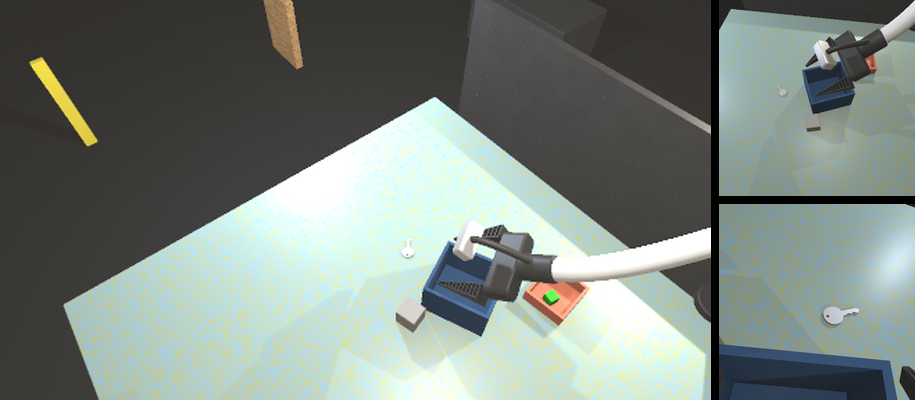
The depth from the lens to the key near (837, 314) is 25.3 cm.
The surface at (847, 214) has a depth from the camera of 40.2 cm.
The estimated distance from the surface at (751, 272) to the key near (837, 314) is 13.8 cm.
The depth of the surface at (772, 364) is 13.3 cm.
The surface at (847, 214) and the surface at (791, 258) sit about 18.1 cm from each other.
